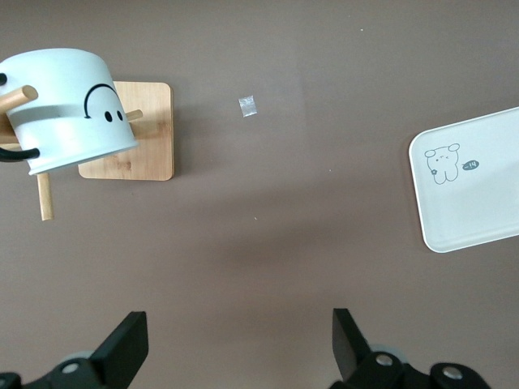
Input: Must the end effector translate rightward to align with the white mug @ 75,125? True or false?
Output: false
Input: The small white scrap @ 247,104 — depth? I need it in cm.
Output: 51.8 centimeters
Input: Robot self-check: advance 20 centimeters in gripper direction; still short of the white mug @ 75,125? True or false?
Output: false
